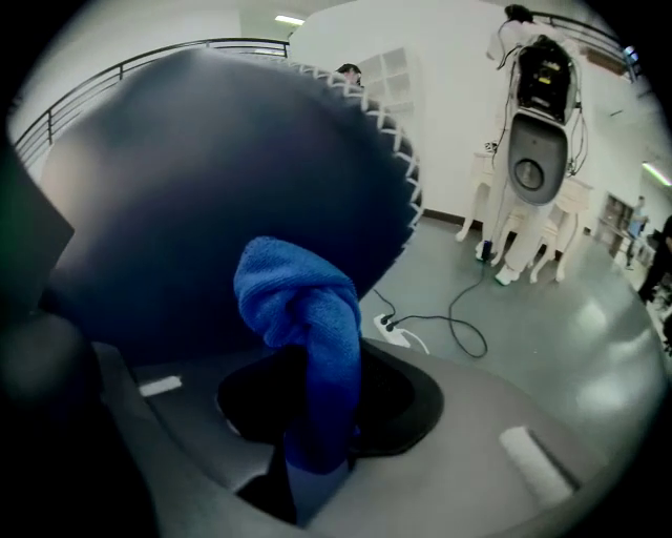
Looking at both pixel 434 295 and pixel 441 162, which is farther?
pixel 441 162

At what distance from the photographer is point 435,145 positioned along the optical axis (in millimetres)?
1206

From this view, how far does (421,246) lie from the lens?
122.7 cm

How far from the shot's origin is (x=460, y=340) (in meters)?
0.587

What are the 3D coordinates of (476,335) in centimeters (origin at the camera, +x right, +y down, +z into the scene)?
(68.1, 34.3, 58.1)

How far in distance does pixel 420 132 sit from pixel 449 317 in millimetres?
1667

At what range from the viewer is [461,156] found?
108.5cm

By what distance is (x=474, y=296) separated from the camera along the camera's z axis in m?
0.748

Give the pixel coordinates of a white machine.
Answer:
(534, 138)

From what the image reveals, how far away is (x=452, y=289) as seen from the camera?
82.8cm

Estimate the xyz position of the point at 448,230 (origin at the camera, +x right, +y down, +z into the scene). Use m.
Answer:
(1.132, -0.340, 1.371)

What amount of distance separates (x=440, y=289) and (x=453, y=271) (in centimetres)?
22.2

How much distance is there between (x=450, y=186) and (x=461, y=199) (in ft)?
0.545

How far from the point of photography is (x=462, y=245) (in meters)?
1.151

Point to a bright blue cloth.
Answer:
(305, 314)

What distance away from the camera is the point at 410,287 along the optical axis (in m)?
0.909

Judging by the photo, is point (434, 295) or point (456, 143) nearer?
point (434, 295)

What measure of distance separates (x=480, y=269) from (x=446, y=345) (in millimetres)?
693
